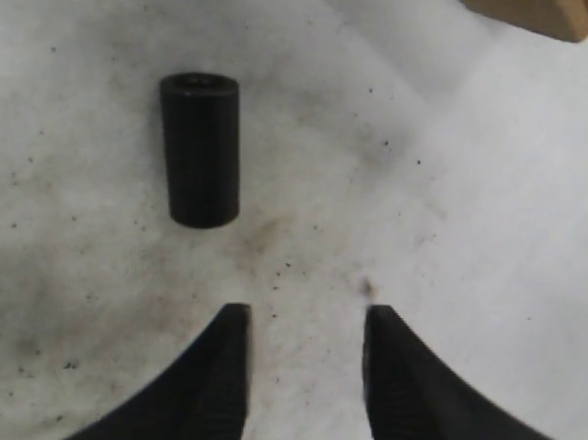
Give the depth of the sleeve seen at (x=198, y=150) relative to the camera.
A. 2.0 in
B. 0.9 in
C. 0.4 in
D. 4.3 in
D. 4.3 in
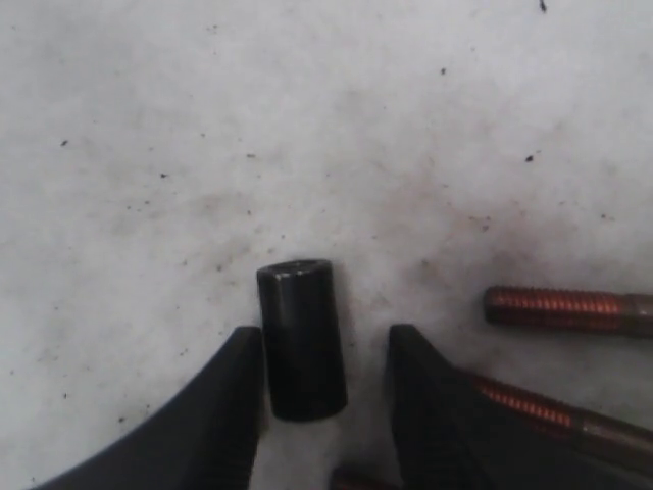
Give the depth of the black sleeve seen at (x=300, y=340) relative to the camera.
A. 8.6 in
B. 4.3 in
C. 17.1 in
B. 4.3 in
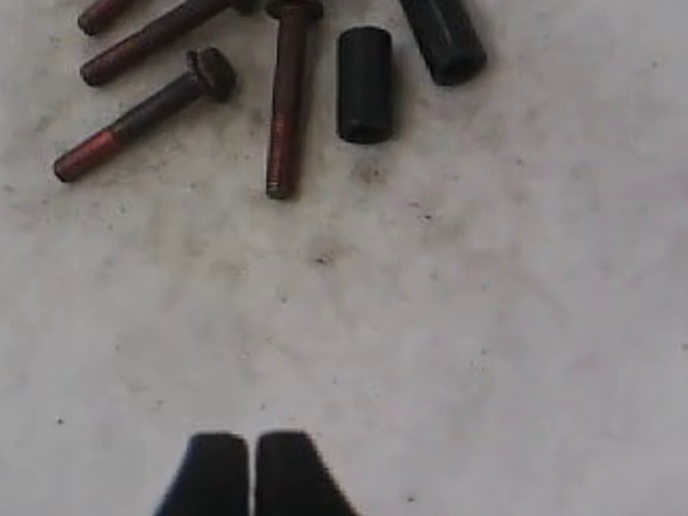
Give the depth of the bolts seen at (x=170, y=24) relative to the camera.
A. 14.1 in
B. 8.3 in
A. 14.1 in
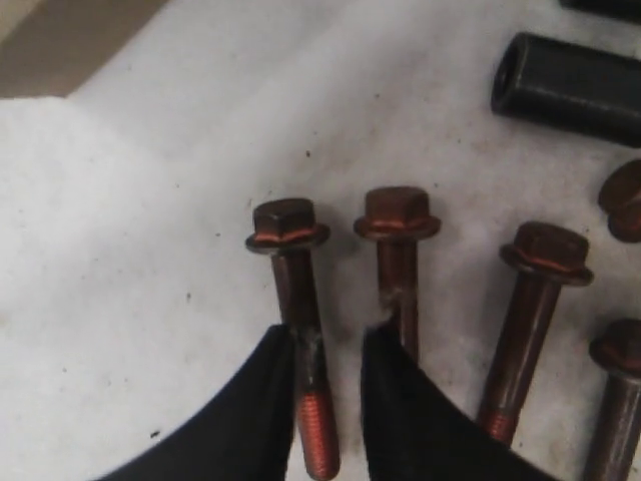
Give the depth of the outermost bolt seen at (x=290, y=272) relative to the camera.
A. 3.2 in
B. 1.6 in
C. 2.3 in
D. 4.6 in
D. 4.6 in
